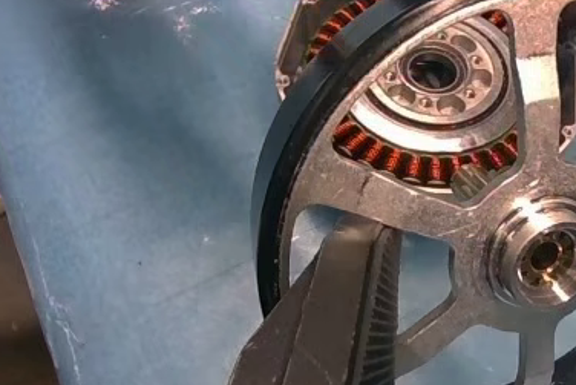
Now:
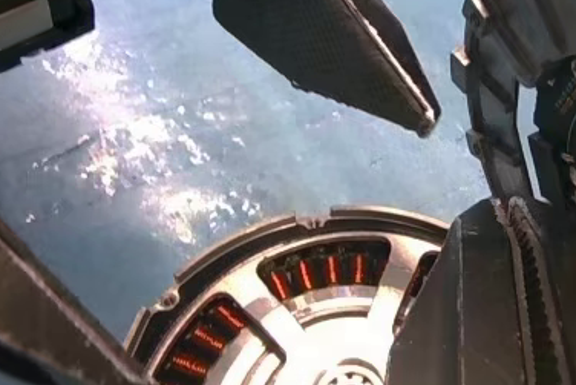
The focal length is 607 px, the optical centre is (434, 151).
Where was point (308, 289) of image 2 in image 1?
hidden
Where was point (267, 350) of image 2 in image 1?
hidden
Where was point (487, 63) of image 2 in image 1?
out of view
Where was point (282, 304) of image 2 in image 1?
hidden
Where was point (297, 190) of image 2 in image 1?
out of view
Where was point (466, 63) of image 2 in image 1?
out of view
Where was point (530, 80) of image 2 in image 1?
out of view
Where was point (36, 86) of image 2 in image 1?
out of view
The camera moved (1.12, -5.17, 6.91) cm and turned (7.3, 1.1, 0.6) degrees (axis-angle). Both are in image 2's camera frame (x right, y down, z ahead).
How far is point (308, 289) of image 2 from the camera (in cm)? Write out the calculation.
Same point in image 1: hidden, so can't triangulate
Estimated depth ≈ 13.1 cm
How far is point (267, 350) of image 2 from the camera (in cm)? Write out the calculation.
Same point in image 1: hidden, so can't triangulate
Estimated depth ≈ 11.9 cm
